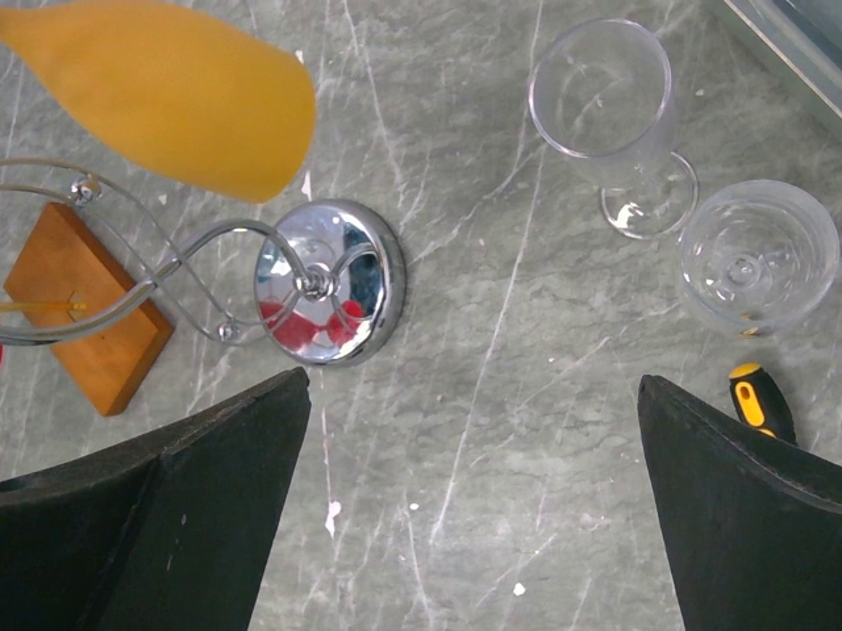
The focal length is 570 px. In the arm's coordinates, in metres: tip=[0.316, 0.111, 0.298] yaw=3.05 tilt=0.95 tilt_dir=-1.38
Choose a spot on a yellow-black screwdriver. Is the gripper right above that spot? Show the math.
Yellow-black screwdriver: pixel (758, 400)
Where the gripper would land: (633, 348)
Error right in the picture ≈ 0.081 m
Error up in the picture ≈ -0.032 m
Picture right, in the arm's axes = (cos(yaw), sin(yaw)) = (cos(3.05), sin(3.05)) = (-0.996, 0.091)
Picture up, in the arm's axes = (-sin(yaw), cos(yaw)) = (-0.091, -0.996)
Move = error right × picture right + error up × picture up = 0.081 × (-0.996, 0.091) + (-0.032) × (-0.091, -0.996) = (-0.078, 0.039) m
Goal = tip + move = (0.316, 0.111) + (-0.078, 0.039) = (0.238, 0.150) m
Distance to move = √((-0.078)² + 0.039²) = 0.087 m
Lined up (within 0.02 m)? 0.087 ≥ 0.02, so no
